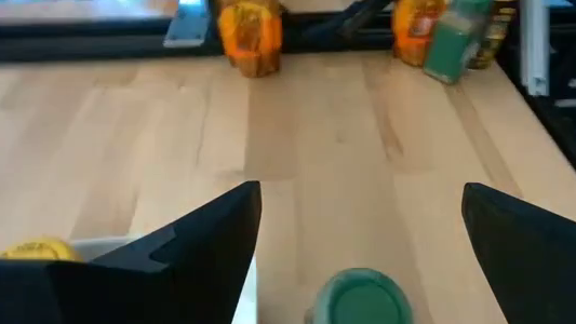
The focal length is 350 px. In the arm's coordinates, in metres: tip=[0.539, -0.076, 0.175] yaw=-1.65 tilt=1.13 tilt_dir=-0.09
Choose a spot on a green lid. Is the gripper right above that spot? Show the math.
Green lid: at (361, 300)
Where the gripper would land: (340, 287)
Gap right in the picture ≈ 0.009 m
Gap up in the picture ≈ -0.004 m
Picture right, in the arm's axes = (cos(yaw), sin(yaw)) = (cos(-1.65), sin(-1.65)) = (-0.079, -0.997)
Picture up, in the arm's axes = (-sin(yaw), cos(yaw)) = (0.997, -0.079)
Move = gap right × picture right + gap up × picture up = 0.009 × (-0.079, -0.997) + (-0.004) × (0.997, -0.079) = (-0.005, -0.009) m
Goal = tip + move = (0.539, -0.076) + (-0.005, -0.009) = (0.534, -0.085) m
Length of the move = √((-0.005)² + (-0.009)²) = 0.010 m
Lined up (within 0.02 m)? 0.010 < 0.02, so yes
